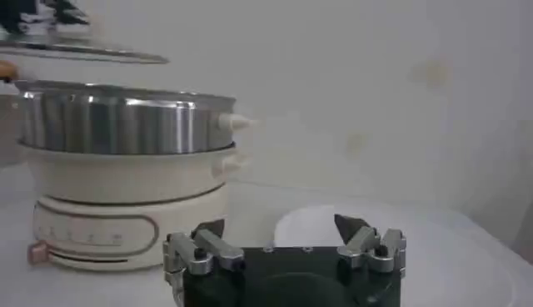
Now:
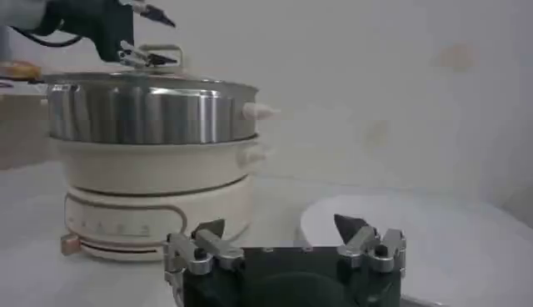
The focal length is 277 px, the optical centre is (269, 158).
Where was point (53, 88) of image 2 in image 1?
[25, 95]
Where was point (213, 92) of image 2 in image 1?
[189, 103]
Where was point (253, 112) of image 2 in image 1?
[229, 122]
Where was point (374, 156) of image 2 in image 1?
[351, 166]
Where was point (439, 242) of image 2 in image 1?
[407, 251]
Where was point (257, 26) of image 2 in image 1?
[240, 35]
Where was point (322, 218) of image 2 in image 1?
[300, 226]
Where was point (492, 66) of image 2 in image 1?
[460, 83]
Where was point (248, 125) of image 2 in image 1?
[224, 135]
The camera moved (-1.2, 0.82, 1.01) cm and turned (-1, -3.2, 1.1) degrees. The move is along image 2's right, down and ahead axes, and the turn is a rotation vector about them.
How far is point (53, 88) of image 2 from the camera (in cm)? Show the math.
Same point in image 1: (25, 95)
Lens distortion: small
With the camera's turn undone = (25, 95) rotated by (1, 3.2, -1.1) degrees = (49, 97)
Disparity in y = 97 - 88 = 9 px, too small to triangulate
Estimated depth ~ 30.7 cm
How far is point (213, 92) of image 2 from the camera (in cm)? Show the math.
Same point in image 1: (189, 103)
Lens distortion: small
With the camera's turn undone = (189, 103) rotated by (1, 3.2, -1.1) degrees = (204, 100)
Disparity in x = 204 - 213 = -9 px, too small to triangulate
Estimated depth ~ 33.0 cm
